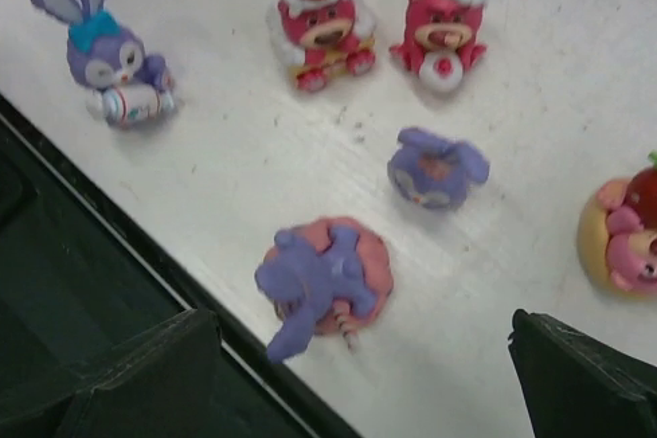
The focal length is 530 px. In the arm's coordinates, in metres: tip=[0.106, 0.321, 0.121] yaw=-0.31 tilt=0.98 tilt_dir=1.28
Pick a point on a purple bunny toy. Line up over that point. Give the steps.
Purple bunny toy: pixel (433, 168)
Going straight down, the gripper lands at: (365, 297)
Offset right in the picture ~ 0.029 m
Offset up in the picture ~ 0.056 m
Picture right, in the arm's axes = (cos(yaw), sin(yaw)) = (cos(-0.31), sin(-0.31)) = (0.952, -0.305)
Picture up, in the arm's axes = (-sin(yaw), cos(yaw)) = (0.305, 0.952)
Move = offset right * picture right + offset up * picture up = 0.029 * (0.952, -0.305) + 0.056 * (0.305, 0.952) = (0.045, 0.044) m
Target = tip + move = (0.106, 0.321) + (0.045, 0.044) = (0.151, 0.365) m
Length of the move = sqrt(0.045**2 + 0.044**2) = 0.063 m
Lined up to begin with (within 0.02 m)? 0.063 >= 0.02, so no
